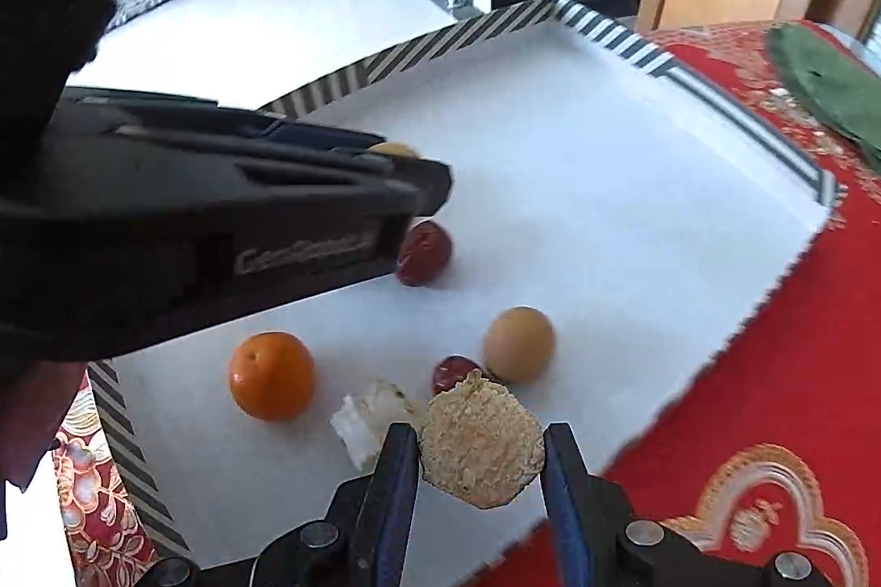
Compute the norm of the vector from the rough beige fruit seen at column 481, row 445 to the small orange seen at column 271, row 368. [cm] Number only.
8.5
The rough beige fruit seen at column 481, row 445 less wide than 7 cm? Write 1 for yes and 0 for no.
1
